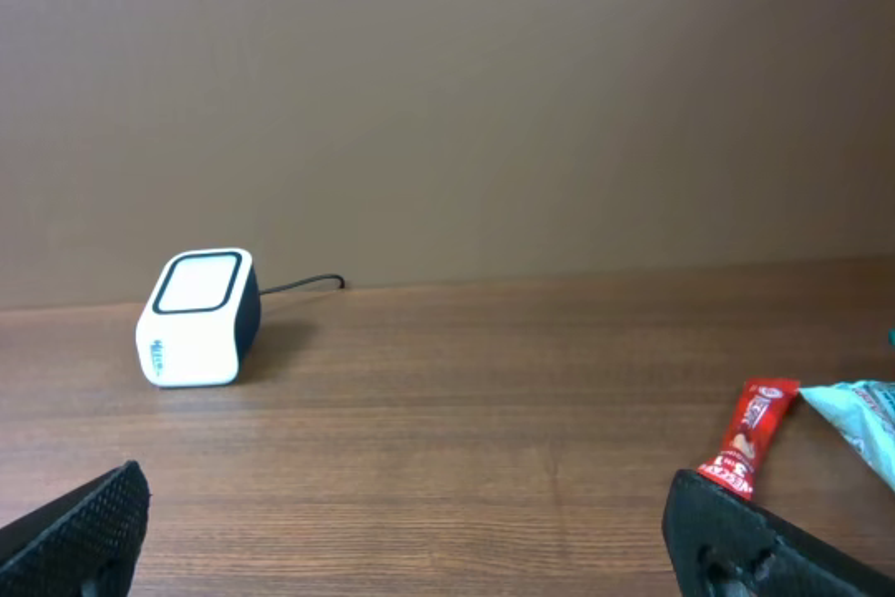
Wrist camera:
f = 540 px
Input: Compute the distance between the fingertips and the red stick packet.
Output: 37.1cm
